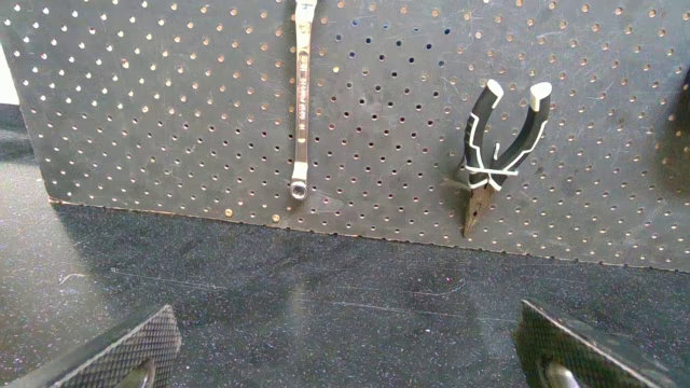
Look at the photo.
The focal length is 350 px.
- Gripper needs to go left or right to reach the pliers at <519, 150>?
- Right.
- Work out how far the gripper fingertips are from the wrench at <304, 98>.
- 0.253 m.
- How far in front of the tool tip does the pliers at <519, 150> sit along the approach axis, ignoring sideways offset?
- 0.208 m.
